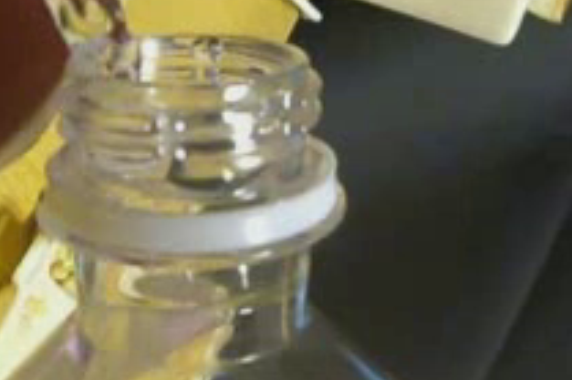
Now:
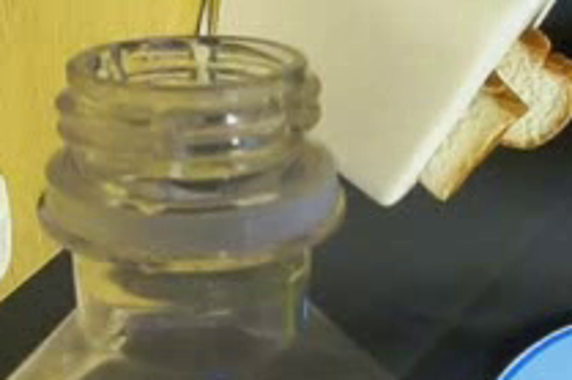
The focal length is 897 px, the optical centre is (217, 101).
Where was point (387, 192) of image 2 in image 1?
[502, 32]
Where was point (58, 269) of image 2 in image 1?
hidden
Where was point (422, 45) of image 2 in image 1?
out of view
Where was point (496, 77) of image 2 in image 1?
out of view
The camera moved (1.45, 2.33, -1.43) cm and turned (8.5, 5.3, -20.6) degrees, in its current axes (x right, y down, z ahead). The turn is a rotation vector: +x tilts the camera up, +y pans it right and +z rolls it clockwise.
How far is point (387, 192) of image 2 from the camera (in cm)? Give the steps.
In image 1: (502, 32)
Lens distortion: too large to triangulate
Depth by eye ≈ 49.4 cm
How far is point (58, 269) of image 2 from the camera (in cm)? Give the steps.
In image 1: hidden, so can't triangulate
Depth by eye ≈ 64.9 cm
